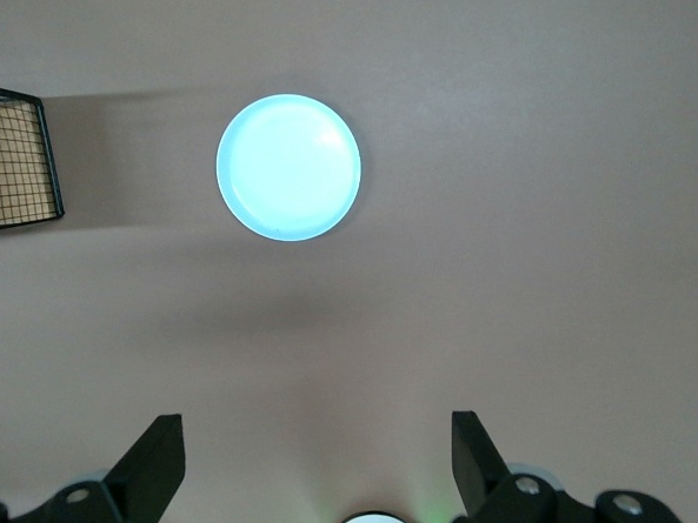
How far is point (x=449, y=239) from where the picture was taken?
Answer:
61.1 centimetres
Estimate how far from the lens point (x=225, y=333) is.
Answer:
64.9 centimetres
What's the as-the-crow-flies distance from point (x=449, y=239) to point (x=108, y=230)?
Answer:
46.4 centimetres
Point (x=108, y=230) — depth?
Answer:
62.0 centimetres
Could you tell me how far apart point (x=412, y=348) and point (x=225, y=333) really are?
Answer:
26.7 centimetres
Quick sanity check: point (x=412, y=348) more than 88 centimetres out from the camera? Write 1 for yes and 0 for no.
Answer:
0
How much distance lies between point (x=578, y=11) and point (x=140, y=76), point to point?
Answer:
55.0 centimetres
